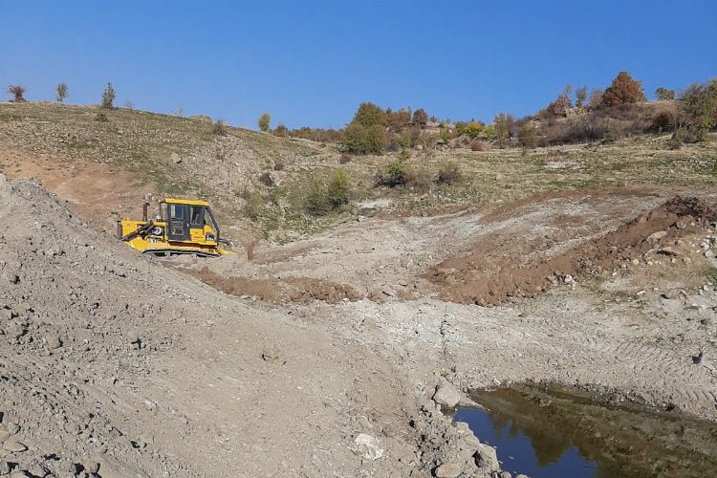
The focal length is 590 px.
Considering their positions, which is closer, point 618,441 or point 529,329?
point 618,441

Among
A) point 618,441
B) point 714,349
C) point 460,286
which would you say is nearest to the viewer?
point 618,441

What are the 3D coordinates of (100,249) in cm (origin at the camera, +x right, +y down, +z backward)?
(-574, 22, -1305)

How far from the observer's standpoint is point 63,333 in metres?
8.61

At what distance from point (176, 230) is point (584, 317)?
12.9 metres

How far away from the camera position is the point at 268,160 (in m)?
37.3

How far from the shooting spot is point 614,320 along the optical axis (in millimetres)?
15172

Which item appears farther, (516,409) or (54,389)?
(516,409)

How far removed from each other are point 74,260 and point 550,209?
739 inches

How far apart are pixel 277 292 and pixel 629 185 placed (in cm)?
1874

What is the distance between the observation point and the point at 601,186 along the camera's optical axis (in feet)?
92.3

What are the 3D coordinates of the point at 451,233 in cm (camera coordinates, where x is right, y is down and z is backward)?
(386, -22, -2428)

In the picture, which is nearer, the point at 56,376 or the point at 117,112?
the point at 56,376

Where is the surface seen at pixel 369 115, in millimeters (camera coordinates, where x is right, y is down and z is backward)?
(1026, -11554, -54656)

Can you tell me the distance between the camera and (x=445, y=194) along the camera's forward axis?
101 feet

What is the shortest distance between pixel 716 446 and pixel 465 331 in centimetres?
577

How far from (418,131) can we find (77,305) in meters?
47.6

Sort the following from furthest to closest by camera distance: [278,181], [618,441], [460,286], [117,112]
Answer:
1. [117,112]
2. [278,181]
3. [460,286]
4. [618,441]

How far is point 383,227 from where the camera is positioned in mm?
26250

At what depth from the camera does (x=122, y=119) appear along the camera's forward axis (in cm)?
3841

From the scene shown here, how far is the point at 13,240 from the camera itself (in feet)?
35.6

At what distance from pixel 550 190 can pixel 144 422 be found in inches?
1001

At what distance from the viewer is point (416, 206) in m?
29.6
